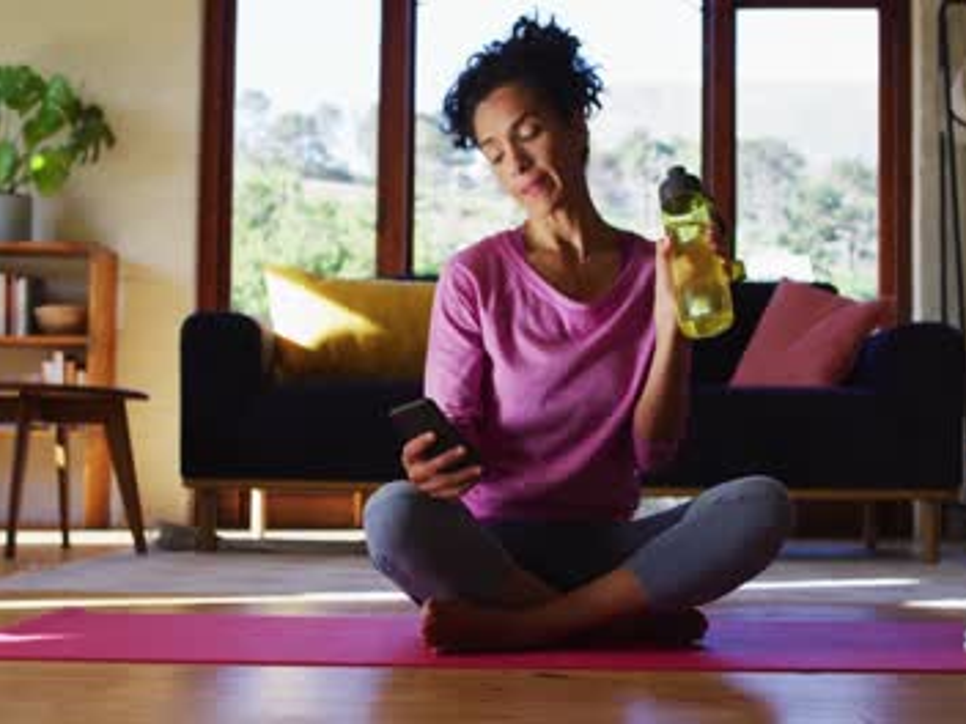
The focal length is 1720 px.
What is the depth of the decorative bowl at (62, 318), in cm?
554.7
